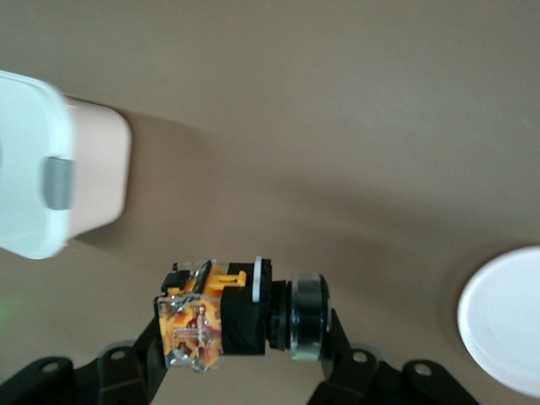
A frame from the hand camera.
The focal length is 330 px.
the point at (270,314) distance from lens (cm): 12.7
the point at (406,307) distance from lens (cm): 44.6
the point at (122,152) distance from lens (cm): 51.5
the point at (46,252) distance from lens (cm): 43.7
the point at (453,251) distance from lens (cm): 41.6
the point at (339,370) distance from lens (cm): 10.6
